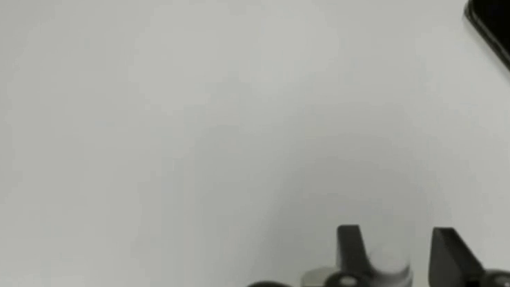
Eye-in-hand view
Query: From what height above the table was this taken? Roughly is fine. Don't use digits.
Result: Twenty-eight centimetres
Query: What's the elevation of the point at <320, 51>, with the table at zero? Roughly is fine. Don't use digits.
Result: Zero centimetres
